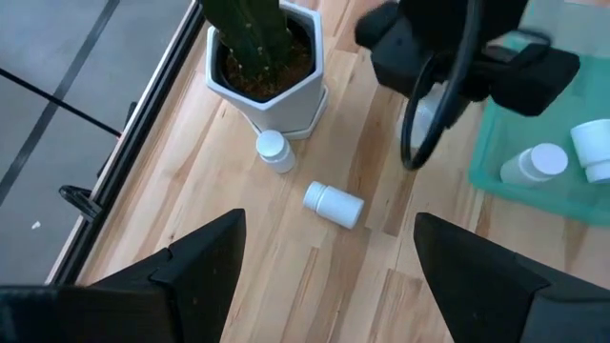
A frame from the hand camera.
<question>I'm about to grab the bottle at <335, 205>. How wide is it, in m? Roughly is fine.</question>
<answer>0.04m</answer>
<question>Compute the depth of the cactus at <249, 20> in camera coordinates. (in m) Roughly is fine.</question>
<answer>0.26m</answer>
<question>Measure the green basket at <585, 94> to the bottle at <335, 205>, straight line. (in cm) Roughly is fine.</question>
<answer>37cm</answer>
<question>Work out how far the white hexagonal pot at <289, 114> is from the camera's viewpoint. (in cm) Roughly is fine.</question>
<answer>37cm</answer>
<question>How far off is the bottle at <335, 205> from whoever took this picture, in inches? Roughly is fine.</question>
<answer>15in</answer>
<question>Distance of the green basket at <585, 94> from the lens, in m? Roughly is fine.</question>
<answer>0.41m</answer>
